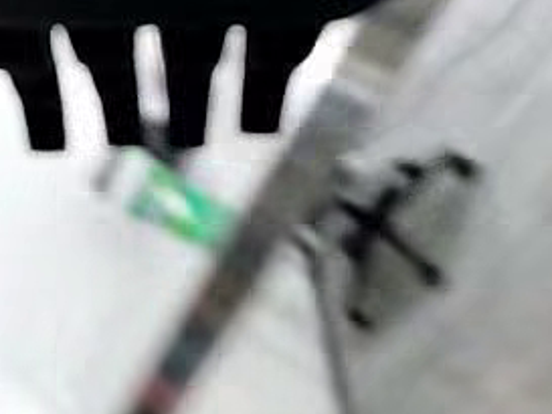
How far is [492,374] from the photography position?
144.1 cm

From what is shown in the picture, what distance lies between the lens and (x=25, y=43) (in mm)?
90

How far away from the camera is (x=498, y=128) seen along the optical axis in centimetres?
145.0

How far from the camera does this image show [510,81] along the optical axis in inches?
56.70

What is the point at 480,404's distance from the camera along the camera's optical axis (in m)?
1.453

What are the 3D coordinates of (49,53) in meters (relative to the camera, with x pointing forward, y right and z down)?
(0.109, -0.043, -0.029)

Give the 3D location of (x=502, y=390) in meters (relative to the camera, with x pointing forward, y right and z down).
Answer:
(1.434, 0.470, 0.385)

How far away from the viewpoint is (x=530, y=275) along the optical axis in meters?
1.411

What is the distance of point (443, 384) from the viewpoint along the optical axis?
147.8cm

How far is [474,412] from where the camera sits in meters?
1.456

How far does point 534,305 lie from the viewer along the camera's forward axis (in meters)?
1.406

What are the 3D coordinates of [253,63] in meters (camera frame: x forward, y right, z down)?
(0.117, -0.004, -0.028)

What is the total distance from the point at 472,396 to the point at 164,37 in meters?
1.483
